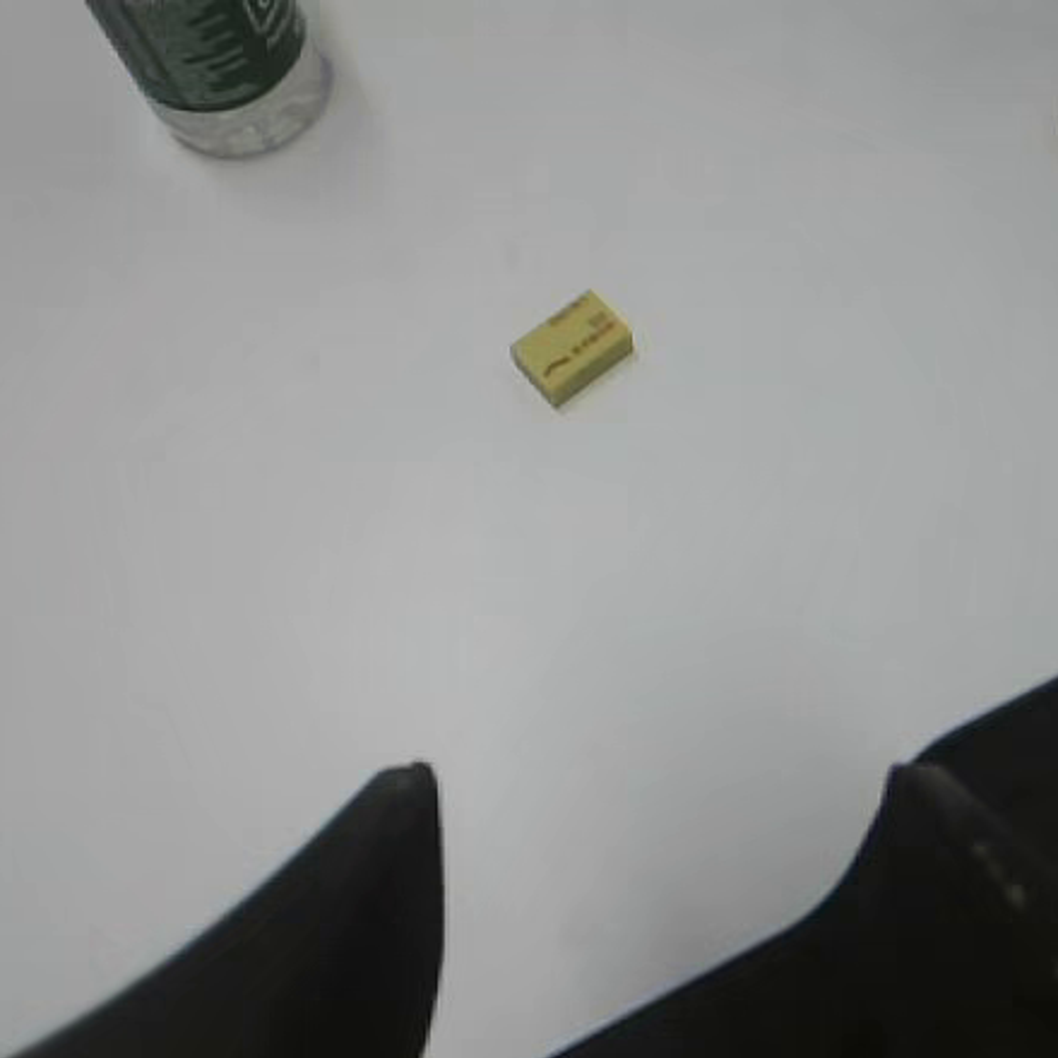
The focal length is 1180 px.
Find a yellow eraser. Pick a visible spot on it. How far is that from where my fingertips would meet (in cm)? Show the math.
Where the fingertips would meet: at (654, 882), depth ≈ 12.0 cm
Yellow eraser: at (587, 337), depth ≈ 35.7 cm
Ahead = object depth - fingertip depth = 35.7 - 12.0 = 23.7 cm
Right of the fingertips ≈ -1.5 cm
Down from the fingertips ≈ -9.4 cm
Straight-line distance = sqrt(ahead^2 + right^2 + down^2) = sqrt(23.7^2 + (-1.5)^2 + (-9.4)^2) = 25.5 cm
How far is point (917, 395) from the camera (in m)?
0.355
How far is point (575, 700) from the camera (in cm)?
32.6
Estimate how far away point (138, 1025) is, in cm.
7.3
